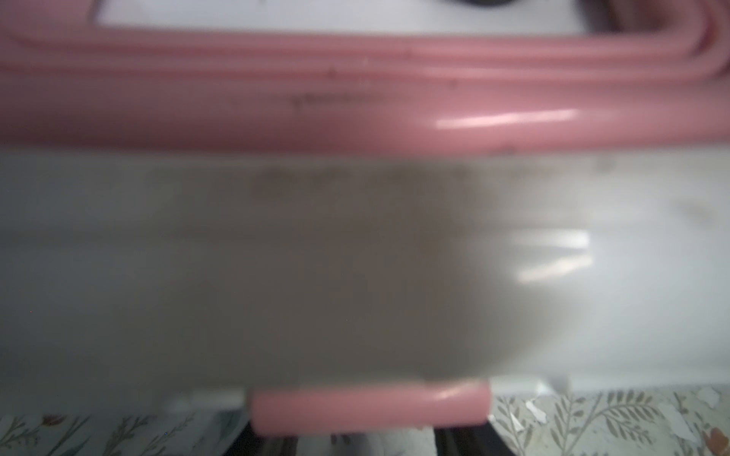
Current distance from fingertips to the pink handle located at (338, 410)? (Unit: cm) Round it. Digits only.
5
